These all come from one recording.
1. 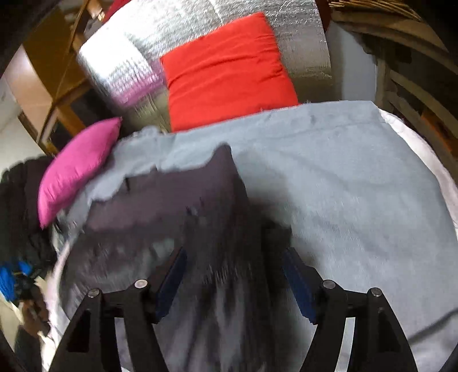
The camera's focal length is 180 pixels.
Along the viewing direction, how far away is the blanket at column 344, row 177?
20.0 centimeters

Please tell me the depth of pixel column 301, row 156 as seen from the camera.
24.9 centimeters

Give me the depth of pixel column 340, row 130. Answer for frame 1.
25.0 centimeters

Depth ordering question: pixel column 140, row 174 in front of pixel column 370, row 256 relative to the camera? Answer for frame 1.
No

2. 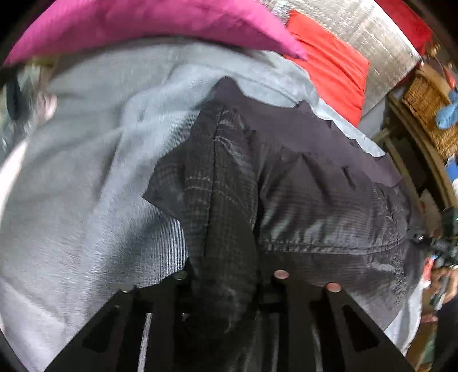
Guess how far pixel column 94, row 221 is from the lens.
10.8 centimeters

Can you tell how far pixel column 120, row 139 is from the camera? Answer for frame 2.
15.1 centimeters

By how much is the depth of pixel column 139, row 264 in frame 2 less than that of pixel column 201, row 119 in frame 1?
34.0 centimeters

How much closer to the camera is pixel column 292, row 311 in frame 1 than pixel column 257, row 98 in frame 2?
8.8 centimeters

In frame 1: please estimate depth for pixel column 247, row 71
38.2 centimeters

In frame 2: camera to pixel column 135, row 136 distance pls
15.6 centimeters

